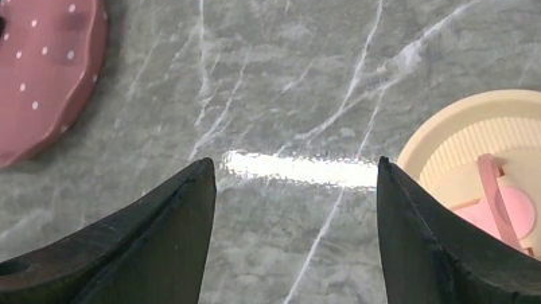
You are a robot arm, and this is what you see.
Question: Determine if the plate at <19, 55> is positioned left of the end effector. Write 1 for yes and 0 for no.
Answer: 1

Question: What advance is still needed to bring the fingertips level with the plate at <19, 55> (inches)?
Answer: 9.1 inches

